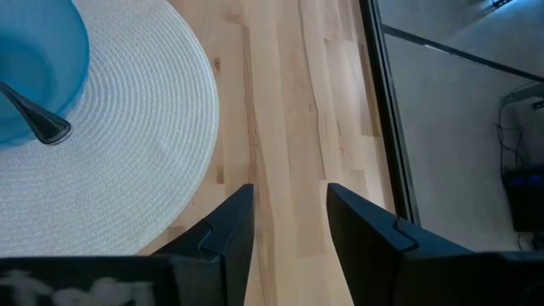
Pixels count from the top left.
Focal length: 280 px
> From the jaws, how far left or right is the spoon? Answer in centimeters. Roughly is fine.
left by 17
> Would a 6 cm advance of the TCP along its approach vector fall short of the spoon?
yes
